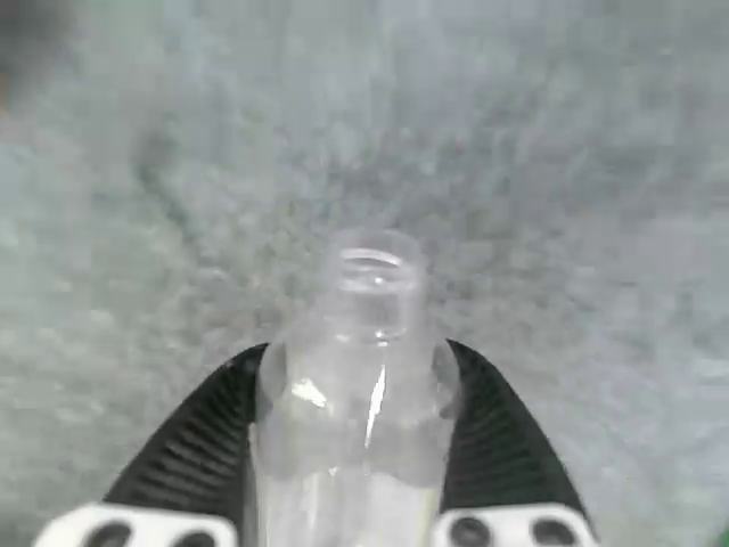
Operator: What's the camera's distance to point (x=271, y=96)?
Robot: 14.9 cm.
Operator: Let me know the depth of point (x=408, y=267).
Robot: 16.5 cm.
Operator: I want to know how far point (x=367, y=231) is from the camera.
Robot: 16.5 cm.
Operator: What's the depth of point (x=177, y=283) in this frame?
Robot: 16.9 cm.
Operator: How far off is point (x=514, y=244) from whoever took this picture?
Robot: 17.0 cm.
